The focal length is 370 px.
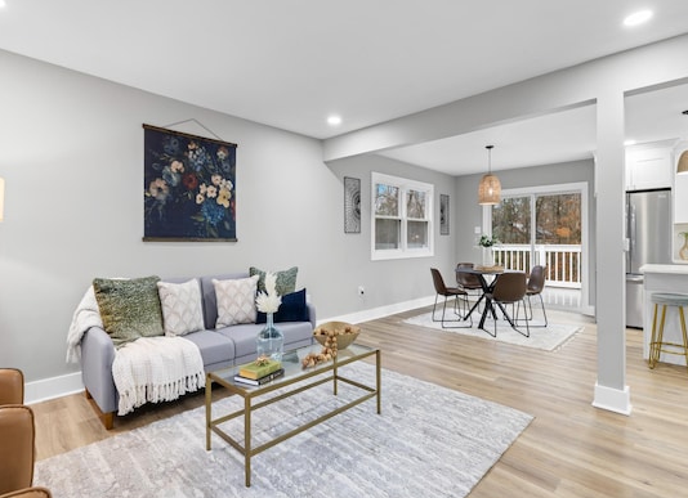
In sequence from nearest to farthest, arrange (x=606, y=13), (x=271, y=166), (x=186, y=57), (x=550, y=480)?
(x=550, y=480)
(x=606, y=13)
(x=186, y=57)
(x=271, y=166)

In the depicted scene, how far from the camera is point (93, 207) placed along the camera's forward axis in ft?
10.3

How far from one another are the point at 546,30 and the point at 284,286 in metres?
3.03

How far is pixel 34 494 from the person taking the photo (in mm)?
967

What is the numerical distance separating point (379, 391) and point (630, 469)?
1.45 meters

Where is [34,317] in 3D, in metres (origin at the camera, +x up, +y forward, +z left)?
(-0.53, 2.88, 2.38)

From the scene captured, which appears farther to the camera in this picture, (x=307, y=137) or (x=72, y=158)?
(x=307, y=137)

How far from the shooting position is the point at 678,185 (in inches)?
191

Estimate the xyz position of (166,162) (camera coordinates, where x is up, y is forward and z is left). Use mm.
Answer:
(815, 3528, 1672)

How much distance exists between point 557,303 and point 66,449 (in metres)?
7.02

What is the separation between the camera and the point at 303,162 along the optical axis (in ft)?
15.8

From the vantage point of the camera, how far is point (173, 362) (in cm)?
262

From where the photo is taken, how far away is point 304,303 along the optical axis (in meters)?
3.66

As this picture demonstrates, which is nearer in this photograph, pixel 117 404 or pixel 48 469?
pixel 48 469

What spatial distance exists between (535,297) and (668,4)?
564cm

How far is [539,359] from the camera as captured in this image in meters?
3.76

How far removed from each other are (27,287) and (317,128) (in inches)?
125

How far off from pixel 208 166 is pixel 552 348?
13.8 feet

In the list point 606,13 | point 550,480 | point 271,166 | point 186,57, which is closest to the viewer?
point 550,480

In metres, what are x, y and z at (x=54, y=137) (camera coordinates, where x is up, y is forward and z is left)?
(0.88, 2.96, 2.28)

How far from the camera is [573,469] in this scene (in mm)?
1976

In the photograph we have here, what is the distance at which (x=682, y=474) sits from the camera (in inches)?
75.5

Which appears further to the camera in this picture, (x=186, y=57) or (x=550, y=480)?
(x=186, y=57)
